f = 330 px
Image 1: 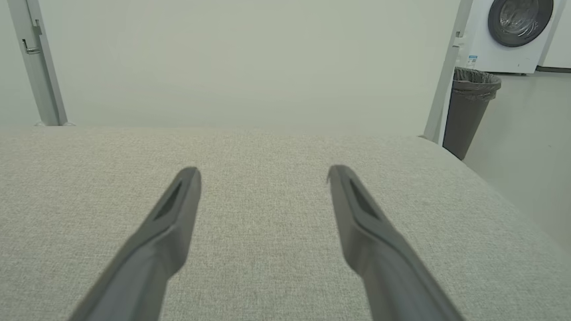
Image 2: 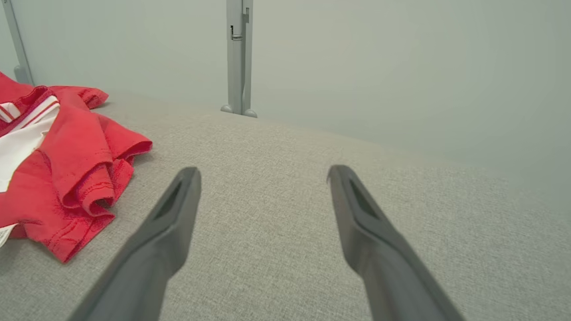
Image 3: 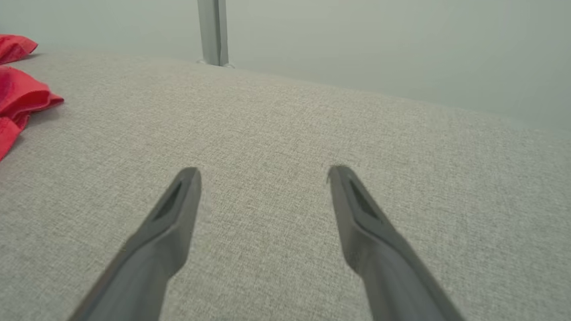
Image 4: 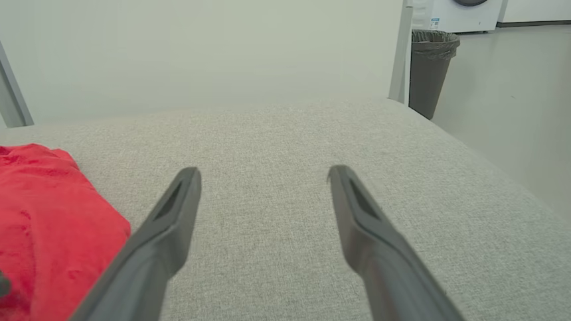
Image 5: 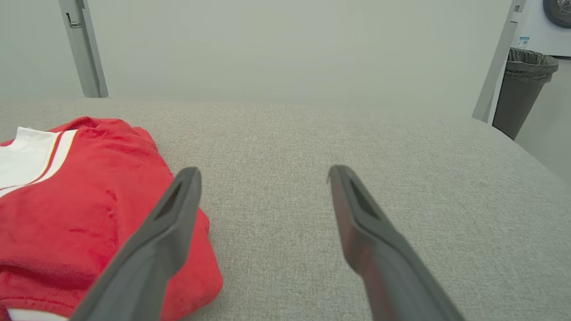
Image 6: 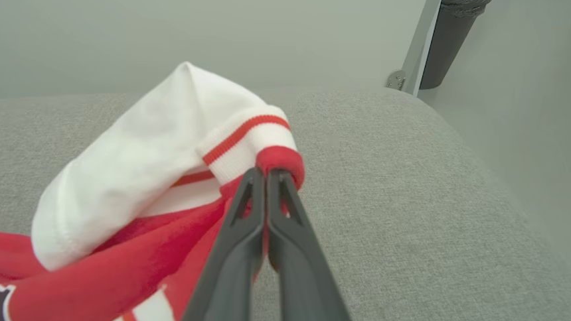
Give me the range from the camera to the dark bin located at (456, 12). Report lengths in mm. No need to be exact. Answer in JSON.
{"result_mm": 942}
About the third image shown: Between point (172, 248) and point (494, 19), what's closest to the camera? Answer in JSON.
{"result": "point (172, 248)"}
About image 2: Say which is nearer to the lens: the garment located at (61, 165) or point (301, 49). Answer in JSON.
{"result": "garment located at (61, 165)"}
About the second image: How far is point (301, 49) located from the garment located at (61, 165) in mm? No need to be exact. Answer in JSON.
{"result_mm": 576}
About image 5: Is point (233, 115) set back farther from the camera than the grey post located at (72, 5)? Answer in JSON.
{"result": false}
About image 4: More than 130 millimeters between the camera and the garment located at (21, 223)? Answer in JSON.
{"result": true}
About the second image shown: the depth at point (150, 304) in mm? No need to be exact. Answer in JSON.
{"result_mm": 69}
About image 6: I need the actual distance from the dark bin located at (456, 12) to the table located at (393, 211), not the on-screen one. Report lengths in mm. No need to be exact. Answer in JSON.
{"result_mm": 908}
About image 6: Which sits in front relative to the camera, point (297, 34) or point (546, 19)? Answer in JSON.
{"result": "point (297, 34)"}
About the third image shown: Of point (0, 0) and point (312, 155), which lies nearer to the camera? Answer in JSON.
{"result": "point (312, 155)"}
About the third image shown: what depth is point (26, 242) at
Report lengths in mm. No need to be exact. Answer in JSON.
{"result_mm": 159}
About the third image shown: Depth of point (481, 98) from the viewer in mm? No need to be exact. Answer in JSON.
{"result_mm": 581}
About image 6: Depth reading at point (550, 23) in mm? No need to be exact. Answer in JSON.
{"result_mm": 1794}
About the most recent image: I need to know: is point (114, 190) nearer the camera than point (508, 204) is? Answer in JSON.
{"result": true}
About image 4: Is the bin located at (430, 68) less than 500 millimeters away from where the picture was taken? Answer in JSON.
{"result": false}
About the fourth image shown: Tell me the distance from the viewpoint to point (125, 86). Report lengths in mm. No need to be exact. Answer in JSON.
{"result_mm": 749}
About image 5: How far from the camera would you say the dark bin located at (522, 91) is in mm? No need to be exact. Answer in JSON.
{"result_mm": 1086}
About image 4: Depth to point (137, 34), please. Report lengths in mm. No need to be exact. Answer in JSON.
{"result_mm": 697}
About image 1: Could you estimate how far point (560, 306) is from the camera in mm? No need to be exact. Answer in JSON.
{"result_mm": 275}
